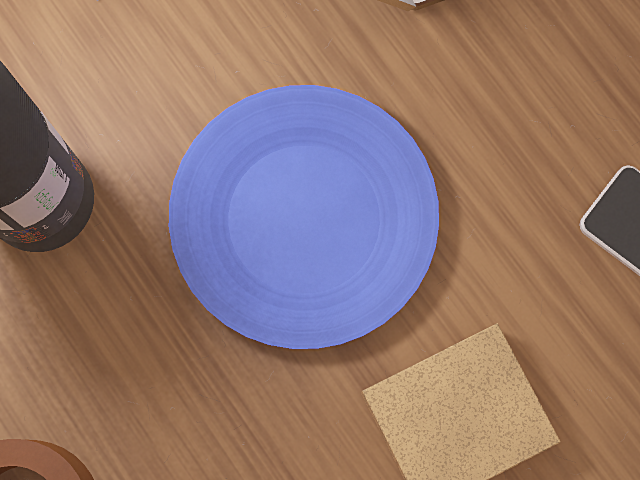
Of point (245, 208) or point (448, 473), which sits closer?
point (448, 473)

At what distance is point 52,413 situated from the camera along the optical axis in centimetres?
84.8

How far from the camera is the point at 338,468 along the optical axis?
84.1 centimetres

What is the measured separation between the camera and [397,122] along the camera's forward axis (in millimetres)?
872

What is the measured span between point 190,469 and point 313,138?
278 mm

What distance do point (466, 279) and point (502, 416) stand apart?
11.4 centimetres

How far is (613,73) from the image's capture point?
2.967 ft

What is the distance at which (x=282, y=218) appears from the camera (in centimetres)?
87.5

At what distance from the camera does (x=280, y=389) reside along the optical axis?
2.798 ft

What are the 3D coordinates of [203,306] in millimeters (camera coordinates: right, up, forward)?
(-92, -52, 865)

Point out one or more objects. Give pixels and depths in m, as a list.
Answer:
- plate (303, 217): 0.875 m

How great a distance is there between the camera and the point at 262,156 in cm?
88.5

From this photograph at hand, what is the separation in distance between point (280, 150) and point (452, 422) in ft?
0.837

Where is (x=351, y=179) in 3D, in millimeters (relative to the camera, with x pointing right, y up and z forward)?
(25, 49, 882)

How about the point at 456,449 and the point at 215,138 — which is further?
the point at 215,138

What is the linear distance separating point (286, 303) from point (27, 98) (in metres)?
0.269

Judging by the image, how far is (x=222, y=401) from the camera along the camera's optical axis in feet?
2.791
